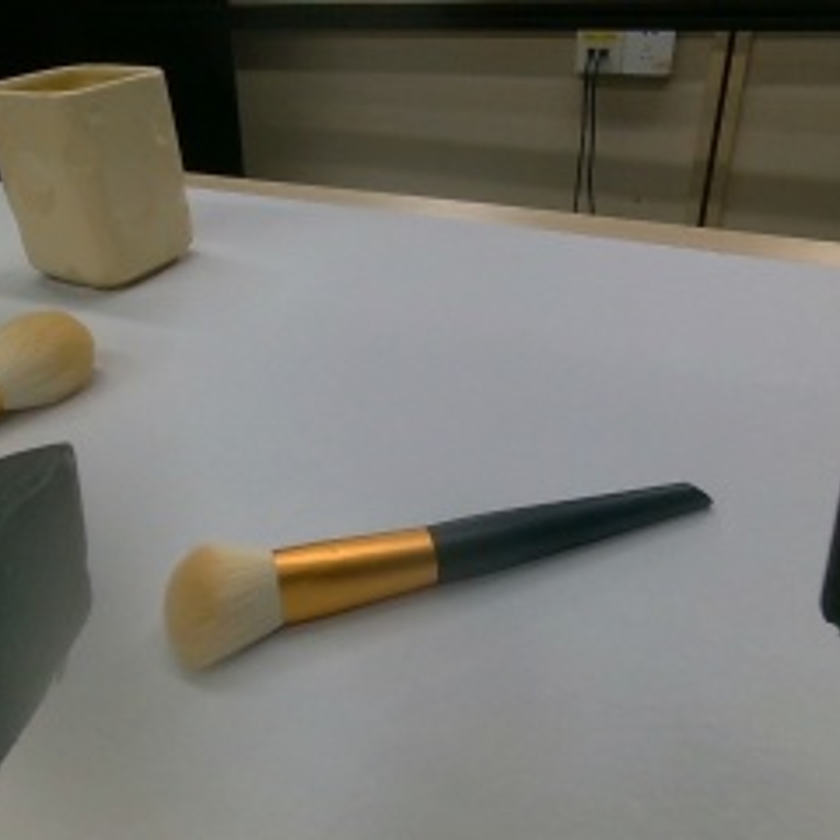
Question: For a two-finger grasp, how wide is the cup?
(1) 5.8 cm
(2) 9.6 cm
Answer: 2

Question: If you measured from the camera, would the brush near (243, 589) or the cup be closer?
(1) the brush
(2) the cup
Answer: 1

